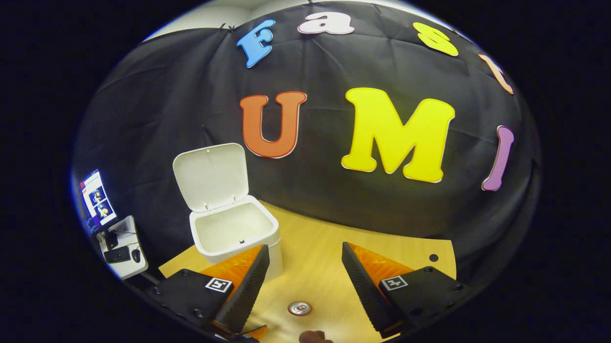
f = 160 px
Could you estimate how far point (226,138) is from the camera?
Answer:
31.2 inches
Which of point (409,243) or point (334,290) is the shorter distance from the camera?
Answer:
point (334,290)
How far is point (409,243) located from point (334,290)?
Answer:
17.7 inches
